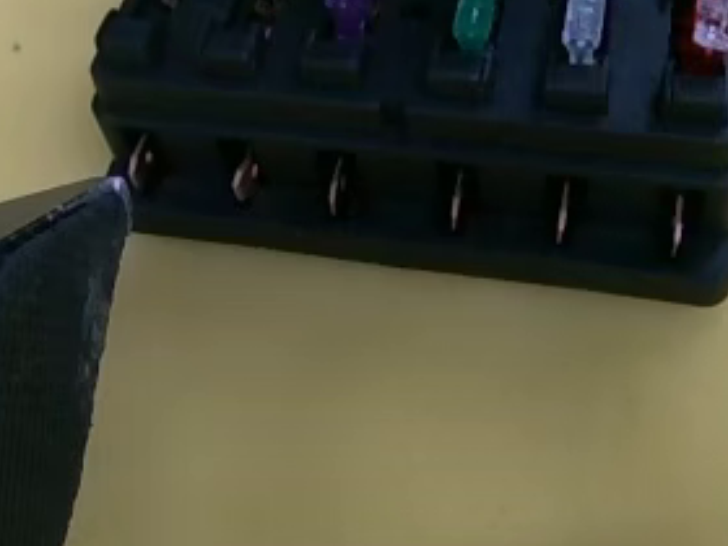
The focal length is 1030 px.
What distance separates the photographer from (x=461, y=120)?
0.426 ft

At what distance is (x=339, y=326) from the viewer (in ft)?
0.47

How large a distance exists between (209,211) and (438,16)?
4.3 cm

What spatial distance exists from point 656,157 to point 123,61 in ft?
0.24

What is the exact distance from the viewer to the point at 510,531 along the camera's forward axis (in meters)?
0.12

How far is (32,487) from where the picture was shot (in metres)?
0.08

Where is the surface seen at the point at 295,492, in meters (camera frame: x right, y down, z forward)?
(-0.008, 0.026, 0.127)

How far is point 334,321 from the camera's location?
0.468ft

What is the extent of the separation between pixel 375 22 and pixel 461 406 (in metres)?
0.05

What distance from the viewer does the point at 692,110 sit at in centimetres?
12.3

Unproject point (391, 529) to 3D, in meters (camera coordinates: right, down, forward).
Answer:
(0.003, 0.030, 0.125)

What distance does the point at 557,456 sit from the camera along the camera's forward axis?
0.13 meters

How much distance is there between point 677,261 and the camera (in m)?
0.14

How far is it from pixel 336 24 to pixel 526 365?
2.04 inches

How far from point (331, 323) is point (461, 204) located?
0.03m

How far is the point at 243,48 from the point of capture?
0.444 ft

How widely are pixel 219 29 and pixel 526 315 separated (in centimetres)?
5.8

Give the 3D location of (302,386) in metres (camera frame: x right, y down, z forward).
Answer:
(-0.008, 0.014, 0.137)
